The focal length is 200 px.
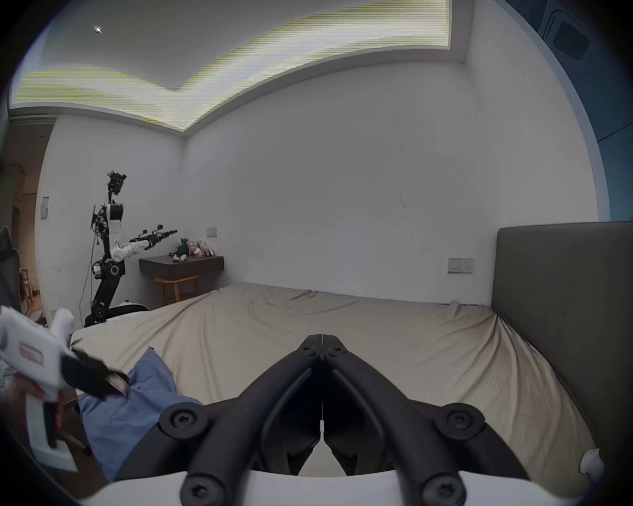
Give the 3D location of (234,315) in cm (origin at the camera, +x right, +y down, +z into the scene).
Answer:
(-45.0, 34.3, 101.1)

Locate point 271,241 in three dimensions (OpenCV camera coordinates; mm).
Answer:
(-366, -93, 1619)

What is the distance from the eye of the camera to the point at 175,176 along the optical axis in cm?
214.3

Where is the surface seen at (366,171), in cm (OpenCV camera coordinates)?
(33.7, -55.4, 125.7)

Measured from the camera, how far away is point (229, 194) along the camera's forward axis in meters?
1.80

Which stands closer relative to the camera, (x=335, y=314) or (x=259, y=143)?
(x=335, y=314)

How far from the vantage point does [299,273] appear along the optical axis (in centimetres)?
153.7

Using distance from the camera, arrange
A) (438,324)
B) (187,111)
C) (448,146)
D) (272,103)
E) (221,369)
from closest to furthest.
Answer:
(221,369)
(438,324)
(448,146)
(272,103)
(187,111)

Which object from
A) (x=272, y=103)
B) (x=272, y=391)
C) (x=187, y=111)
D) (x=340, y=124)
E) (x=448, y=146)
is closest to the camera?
(x=272, y=391)

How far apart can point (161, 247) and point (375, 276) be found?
2494 millimetres

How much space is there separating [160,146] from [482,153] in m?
3.35

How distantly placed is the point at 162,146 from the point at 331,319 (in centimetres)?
287.5

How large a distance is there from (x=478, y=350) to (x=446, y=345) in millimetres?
140

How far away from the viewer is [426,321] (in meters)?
0.88

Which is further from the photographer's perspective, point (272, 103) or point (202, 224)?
point (202, 224)

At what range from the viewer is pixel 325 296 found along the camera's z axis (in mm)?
1379

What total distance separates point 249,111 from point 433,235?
6.577 ft

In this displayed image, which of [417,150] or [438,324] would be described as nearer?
[438,324]

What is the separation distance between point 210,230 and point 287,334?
1.62 m

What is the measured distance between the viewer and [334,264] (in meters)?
1.41

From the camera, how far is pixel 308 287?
1.51 m

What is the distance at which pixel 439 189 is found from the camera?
42.23 inches

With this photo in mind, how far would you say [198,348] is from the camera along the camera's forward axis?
0.65 m
